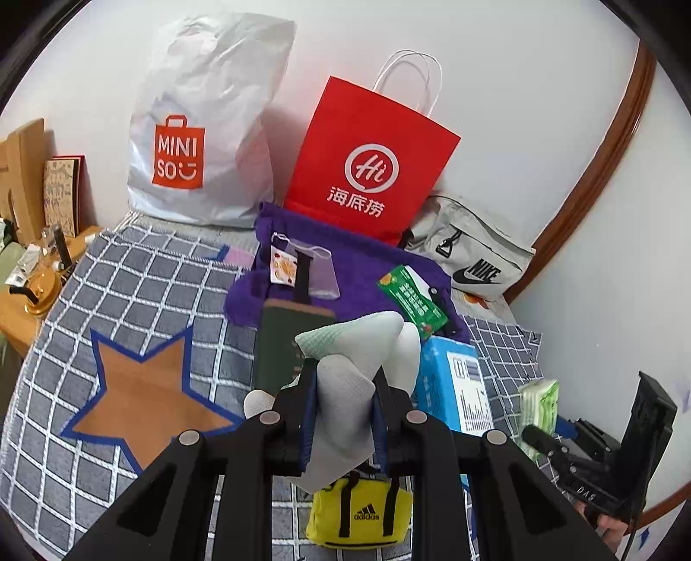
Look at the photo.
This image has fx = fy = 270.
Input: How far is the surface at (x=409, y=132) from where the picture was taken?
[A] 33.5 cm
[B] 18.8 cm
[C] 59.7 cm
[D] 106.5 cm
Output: A
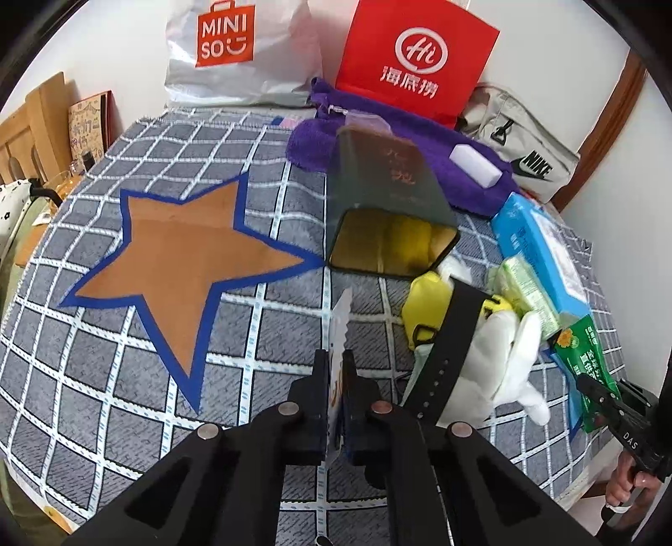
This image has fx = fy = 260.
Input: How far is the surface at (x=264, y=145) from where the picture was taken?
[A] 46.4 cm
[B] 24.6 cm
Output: B
